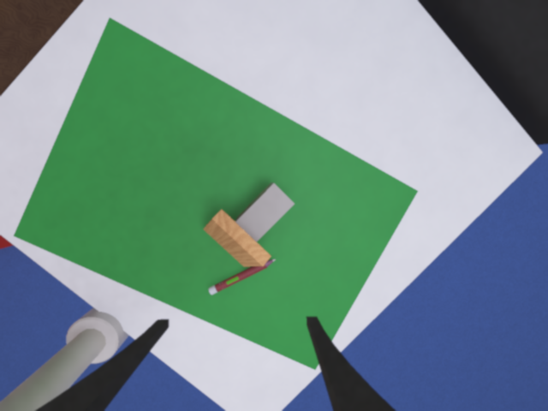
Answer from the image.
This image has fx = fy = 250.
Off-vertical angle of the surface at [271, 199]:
90 degrees
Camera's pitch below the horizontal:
82 degrees
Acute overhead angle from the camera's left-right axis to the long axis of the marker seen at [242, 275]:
26 degrees
